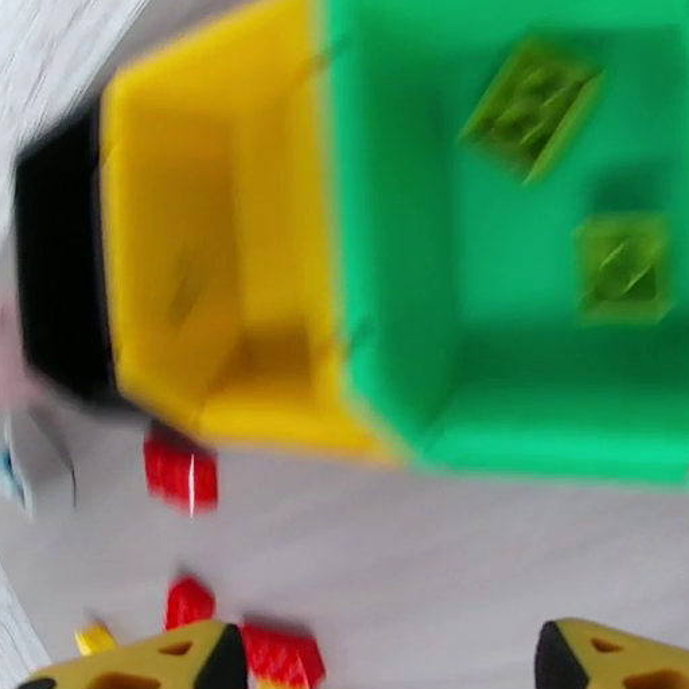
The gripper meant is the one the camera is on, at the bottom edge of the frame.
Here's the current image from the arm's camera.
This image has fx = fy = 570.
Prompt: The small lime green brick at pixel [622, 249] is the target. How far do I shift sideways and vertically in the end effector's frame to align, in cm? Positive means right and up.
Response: [+7.2, +4.0]

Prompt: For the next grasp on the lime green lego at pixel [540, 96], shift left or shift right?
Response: right

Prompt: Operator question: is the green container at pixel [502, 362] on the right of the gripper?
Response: Yes

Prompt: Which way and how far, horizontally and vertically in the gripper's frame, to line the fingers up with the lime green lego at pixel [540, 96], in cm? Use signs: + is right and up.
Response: [+4.9, +8.9]

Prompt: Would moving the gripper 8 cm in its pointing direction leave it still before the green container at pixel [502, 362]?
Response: Yes

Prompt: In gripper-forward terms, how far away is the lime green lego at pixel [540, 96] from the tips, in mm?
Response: 150

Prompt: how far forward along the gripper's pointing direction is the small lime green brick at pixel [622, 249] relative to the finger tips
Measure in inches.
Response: 4.6

